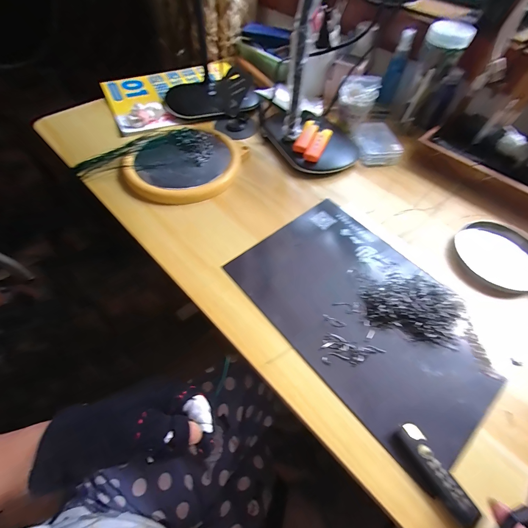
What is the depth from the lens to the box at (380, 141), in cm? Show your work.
Opposite edges: (356, 144), (401, 144)
True size across the line of sight ≈ 8.1 cm
Size in the image = 401 − 356 = 45 px
Focal length ≈ 280 px
Distance from the camera = focal length × true size / size in the image = 280 × 8.1 / 45 = 50.4 cm
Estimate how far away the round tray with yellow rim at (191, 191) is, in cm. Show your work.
Opposite edges: (130, 192), (238, 143)
True size across the line of sight ≈ 19.4 cm
Size in the image = √((238 − 130)² + (192 − 143)²) = 119 px
Distance from the camera = focal length × true size / size in the image = 280 × 19.4 / 119 = 45.6 cm
